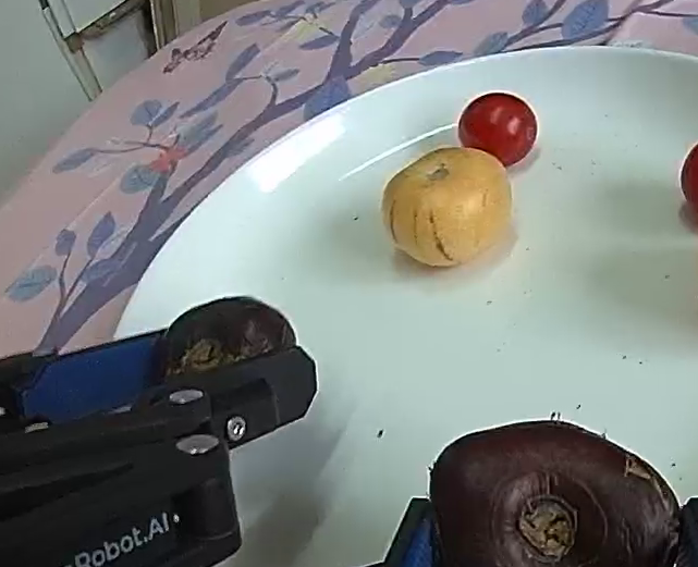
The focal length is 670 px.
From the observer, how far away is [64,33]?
1.274 metres

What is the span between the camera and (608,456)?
0.342 feet

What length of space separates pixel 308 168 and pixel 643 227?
140mm

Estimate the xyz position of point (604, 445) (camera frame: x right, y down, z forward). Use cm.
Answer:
(4.3, 2.8, 10.7)

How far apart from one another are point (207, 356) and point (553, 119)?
0.555 feet

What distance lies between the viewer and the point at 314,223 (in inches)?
10.75

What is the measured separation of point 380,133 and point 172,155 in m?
0.172

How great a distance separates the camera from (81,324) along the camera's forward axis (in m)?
0.309

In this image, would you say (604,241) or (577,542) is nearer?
(577,542)

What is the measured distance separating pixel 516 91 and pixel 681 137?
0.240 ft

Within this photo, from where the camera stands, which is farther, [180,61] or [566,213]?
[180,61]

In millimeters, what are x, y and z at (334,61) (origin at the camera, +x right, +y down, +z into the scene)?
(-15, -141, 418)

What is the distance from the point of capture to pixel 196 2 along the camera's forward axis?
129.1cm

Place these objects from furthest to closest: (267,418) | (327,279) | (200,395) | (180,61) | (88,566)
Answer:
(180,61) > (327,279) > (267,418) > (200,395) > (88,566)

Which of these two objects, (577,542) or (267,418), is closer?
(577,542)

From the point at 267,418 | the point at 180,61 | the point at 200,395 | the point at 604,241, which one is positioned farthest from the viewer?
the point at 180,61

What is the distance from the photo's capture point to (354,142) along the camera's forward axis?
0.286m

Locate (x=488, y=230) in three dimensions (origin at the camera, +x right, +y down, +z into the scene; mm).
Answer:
(44, -17, 211)

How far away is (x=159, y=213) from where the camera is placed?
35.2 cm

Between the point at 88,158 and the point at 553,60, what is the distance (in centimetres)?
33.8

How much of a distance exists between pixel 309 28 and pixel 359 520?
39.3 centimetres

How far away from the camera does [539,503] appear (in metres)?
0.102

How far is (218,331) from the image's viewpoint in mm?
181
